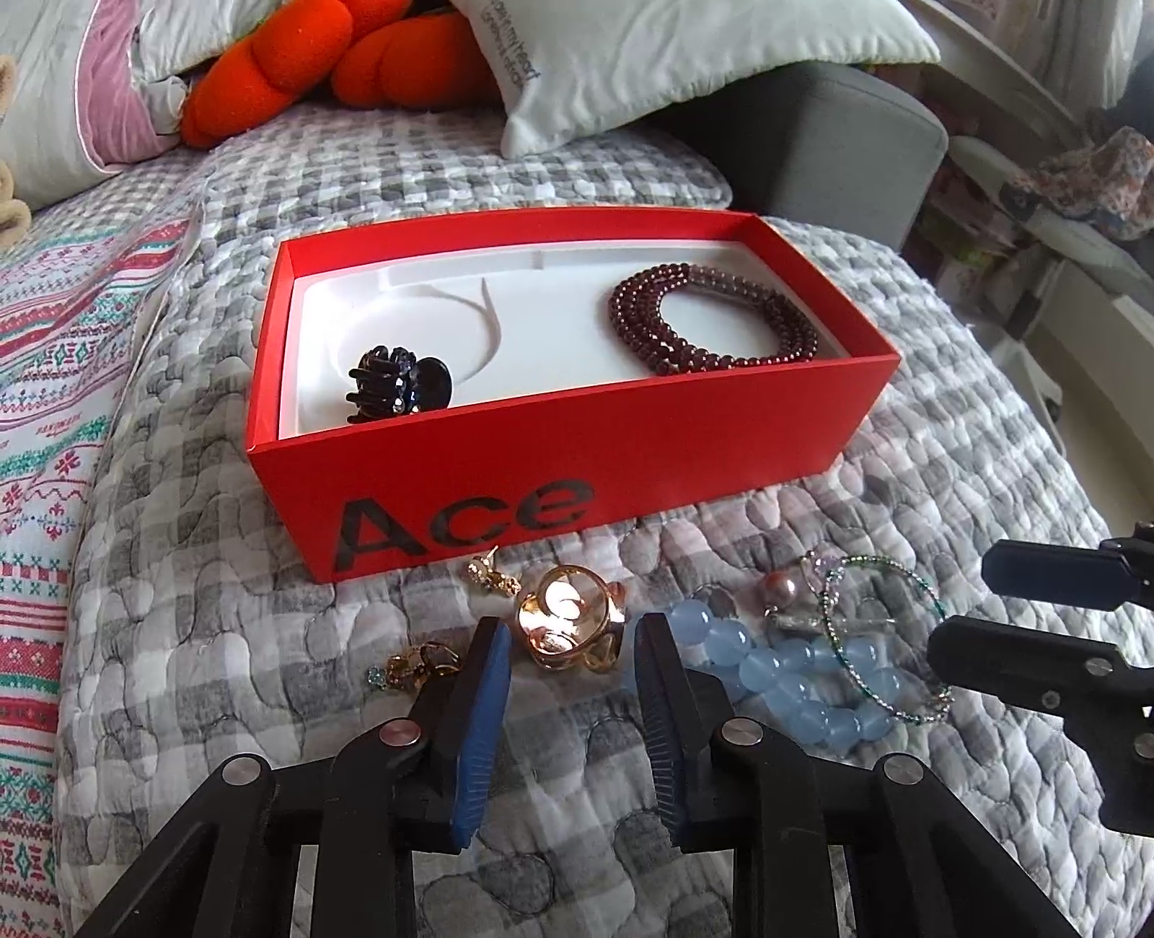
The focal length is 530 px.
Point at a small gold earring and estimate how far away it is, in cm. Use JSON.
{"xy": [478, 571], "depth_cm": 14.3}
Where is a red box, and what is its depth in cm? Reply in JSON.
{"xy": [410, 490], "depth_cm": 11.6}
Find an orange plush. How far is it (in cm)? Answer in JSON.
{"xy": [382, 60], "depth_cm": 41.3}
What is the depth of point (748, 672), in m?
0.12
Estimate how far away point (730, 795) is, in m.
0.07
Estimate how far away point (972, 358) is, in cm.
26.6
